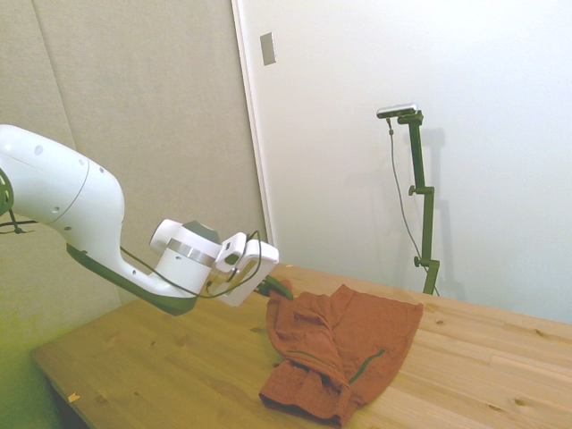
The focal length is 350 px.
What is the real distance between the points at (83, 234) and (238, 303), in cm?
43.5
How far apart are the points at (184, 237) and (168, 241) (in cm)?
5.3
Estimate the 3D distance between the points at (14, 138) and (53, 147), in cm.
4.0
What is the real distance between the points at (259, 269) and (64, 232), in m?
0.392
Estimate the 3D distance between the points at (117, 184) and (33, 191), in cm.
11.0
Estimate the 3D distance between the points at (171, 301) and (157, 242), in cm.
14.6
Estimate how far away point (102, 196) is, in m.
0.491
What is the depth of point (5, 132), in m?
0.413
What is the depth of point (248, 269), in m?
0.784
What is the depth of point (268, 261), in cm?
76.3
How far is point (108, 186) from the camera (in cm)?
50.1
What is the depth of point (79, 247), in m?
0.508
